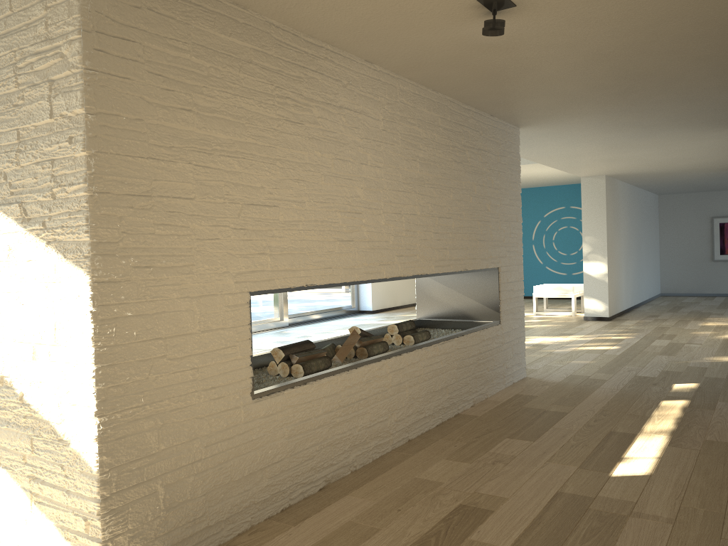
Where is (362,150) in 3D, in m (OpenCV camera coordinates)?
(-0.01, -0.55, 3.04)

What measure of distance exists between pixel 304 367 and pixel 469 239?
1574 mm

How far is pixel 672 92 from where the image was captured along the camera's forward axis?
12.9ft

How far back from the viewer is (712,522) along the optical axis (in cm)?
228

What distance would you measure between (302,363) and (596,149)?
4334mm

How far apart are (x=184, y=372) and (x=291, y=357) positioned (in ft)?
3.38

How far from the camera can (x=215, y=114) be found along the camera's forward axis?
2.24 metres

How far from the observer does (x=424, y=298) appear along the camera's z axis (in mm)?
4866

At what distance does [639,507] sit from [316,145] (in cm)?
195

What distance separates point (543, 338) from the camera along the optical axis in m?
7.00

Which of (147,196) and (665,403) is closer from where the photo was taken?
(147,196)

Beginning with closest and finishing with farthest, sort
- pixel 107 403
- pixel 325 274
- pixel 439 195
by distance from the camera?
pixel 107 403 < pixel 325 274 < pixel 439 195

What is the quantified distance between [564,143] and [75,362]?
4.89 metres

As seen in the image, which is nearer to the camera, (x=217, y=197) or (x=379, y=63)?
(x=217, y=197)

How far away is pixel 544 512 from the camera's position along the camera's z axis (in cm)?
241

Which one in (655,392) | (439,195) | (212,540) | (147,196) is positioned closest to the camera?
(147,196)

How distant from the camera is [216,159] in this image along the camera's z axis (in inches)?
88.2

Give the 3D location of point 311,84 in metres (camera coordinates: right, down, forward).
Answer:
(-0.23, -0.77, 2.70)

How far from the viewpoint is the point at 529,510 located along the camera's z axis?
2.44 meters

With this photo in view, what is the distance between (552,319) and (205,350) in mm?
7387

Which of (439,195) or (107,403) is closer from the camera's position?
(107,403)

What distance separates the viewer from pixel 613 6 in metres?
2.48

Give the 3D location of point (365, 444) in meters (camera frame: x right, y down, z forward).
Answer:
(0.01, 0.87, 3.04)
